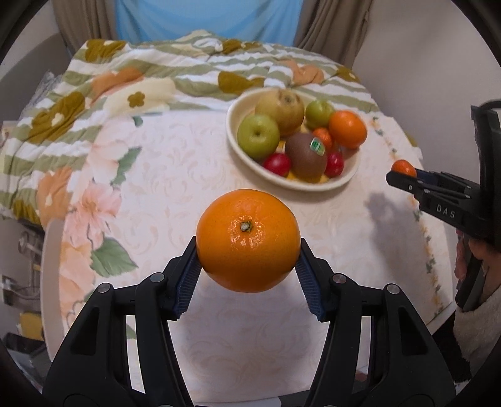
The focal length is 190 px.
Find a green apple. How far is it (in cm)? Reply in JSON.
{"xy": [258, 133], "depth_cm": 21.4}
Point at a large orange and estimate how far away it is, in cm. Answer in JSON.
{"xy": [247, 234], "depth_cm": 8.6}
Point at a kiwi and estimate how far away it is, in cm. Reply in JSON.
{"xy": [307, 153], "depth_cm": 21.8}
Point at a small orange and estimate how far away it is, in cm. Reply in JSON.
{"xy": [347, 127], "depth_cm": 22.3}
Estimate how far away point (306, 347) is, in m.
0.15
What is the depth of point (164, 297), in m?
0.07
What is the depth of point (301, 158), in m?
0.22
